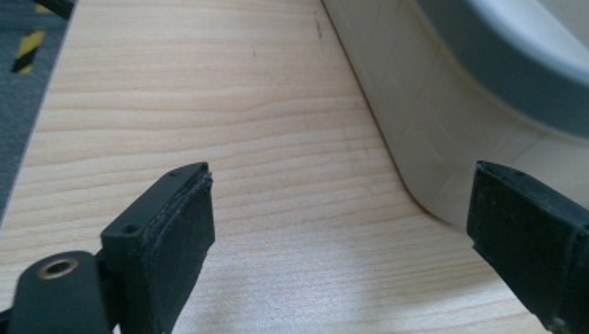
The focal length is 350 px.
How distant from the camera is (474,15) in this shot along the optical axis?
0.085 metres

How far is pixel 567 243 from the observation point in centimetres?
6.6

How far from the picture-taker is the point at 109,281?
0.066 metres

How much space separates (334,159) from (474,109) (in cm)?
7.9

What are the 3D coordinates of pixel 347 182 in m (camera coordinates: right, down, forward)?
(0.025, 0.007, 0.165)

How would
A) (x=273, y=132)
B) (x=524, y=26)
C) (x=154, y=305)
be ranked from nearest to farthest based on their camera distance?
(x=154, y=305)
(x=273, y=132)
(x=524, y=26)

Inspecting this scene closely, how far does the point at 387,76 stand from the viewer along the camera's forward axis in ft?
0.506

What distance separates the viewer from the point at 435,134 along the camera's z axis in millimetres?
121

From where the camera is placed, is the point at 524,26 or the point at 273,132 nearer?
the point at 273,132

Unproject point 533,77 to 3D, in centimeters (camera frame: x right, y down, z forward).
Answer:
(5.6, -2.1, 7.8)

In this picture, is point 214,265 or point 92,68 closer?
point 214,265

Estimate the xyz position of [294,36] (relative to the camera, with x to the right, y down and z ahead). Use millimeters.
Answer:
(0, -84, 223)

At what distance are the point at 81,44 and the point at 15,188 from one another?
0.096 m

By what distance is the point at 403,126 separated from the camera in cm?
14.8

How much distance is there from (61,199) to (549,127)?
177mm

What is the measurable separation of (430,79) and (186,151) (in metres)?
0.112

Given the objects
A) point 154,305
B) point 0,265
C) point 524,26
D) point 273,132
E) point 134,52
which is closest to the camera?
point 154,305

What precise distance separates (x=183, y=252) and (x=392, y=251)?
9.6 centimetres

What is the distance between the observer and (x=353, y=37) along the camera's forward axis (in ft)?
0.629

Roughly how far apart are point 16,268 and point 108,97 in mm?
89

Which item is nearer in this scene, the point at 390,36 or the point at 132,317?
the point at 132,317

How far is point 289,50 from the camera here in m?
0.214

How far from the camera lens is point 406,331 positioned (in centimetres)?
13.0
